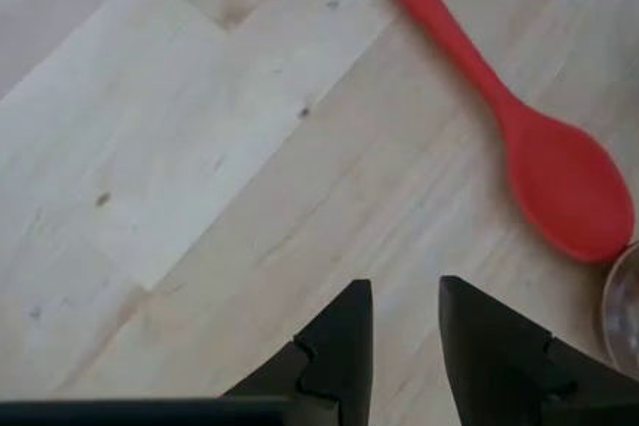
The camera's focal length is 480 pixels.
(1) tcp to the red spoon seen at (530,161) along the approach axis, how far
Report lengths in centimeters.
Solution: 8.9 cm.
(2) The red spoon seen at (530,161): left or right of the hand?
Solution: Right.
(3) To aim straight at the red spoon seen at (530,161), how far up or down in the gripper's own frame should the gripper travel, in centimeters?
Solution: 0.9 cm up.
